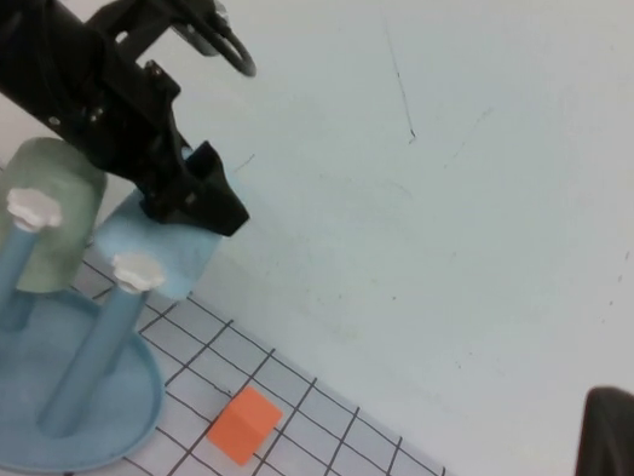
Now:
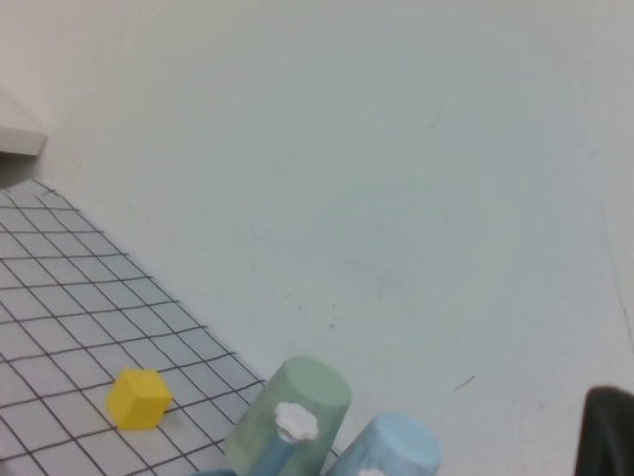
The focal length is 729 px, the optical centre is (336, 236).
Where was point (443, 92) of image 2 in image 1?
out of view
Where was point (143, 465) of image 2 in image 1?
out of view
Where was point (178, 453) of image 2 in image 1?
out of view
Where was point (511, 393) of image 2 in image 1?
[290, 166]
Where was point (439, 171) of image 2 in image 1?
out of view
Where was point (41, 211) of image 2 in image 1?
out of view
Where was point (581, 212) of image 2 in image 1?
out of view
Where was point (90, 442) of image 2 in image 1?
out of view
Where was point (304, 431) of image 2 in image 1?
[44, 218]
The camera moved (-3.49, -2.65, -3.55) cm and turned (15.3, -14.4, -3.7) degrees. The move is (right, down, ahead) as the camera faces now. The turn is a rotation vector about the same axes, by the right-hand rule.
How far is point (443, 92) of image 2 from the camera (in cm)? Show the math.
Same point in image 1: out of view, so can't triangulate
Depth by eye ≈ 60.9 cm
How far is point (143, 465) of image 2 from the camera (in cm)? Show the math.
Same point in image 1: out of view, so can't triangulate
Depth by eye ≈ 52.2 cm
